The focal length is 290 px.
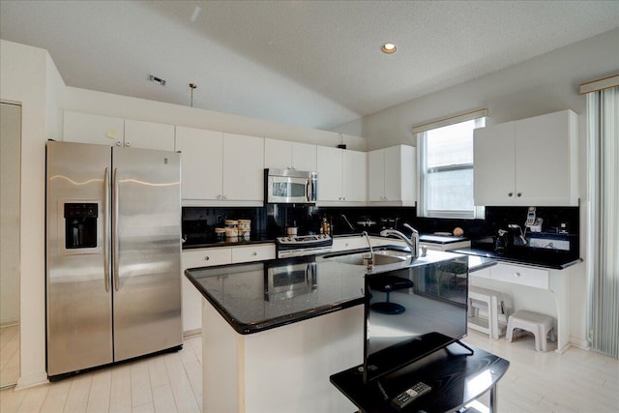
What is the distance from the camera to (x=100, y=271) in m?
2.20

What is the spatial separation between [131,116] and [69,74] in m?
0.97

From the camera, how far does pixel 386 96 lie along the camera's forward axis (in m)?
3.97

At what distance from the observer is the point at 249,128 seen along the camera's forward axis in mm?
3801

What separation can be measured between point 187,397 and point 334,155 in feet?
10.6

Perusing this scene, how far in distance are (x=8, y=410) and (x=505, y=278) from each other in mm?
3803

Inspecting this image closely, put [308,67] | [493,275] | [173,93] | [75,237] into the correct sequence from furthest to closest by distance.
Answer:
[173,93]
[308,67]
[493,275]
[75,237]

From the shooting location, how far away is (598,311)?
2.52m

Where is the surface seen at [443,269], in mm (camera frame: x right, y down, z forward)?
(593, 278, 1267)

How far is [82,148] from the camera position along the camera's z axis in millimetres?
2154

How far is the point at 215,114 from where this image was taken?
3.57 meters

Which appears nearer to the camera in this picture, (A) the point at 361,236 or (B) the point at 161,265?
(B) the point at 161,265

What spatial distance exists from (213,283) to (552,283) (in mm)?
2697

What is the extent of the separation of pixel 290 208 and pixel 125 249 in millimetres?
2213

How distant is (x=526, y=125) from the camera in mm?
2684

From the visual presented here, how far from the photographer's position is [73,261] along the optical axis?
213 cm

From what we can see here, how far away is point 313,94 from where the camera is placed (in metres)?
3.89

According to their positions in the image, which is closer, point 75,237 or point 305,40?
point 75,237

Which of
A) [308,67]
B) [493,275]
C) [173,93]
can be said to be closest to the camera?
[493,275]

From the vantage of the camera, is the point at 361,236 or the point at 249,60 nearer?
the point at 249,60

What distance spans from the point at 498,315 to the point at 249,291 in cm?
293

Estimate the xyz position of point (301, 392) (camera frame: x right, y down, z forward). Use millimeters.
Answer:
(-34, 777, 1196)

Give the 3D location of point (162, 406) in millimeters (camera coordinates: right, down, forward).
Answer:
(-956, 1297, 1854)
